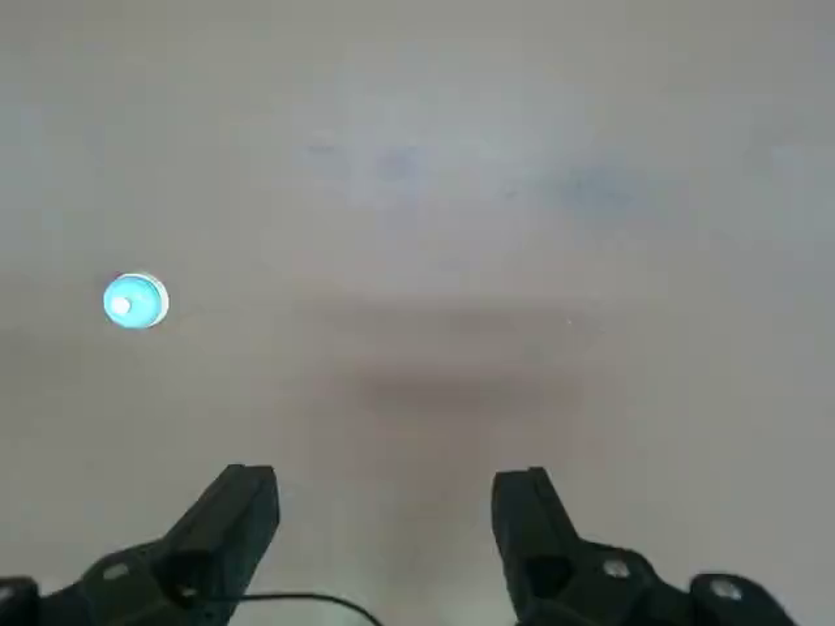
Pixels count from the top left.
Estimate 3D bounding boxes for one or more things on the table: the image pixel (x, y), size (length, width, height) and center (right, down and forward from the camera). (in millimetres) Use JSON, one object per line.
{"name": "light blue bottle cap", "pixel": [136, 300], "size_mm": [57, 54, 38], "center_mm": [-312, -13, 561]}

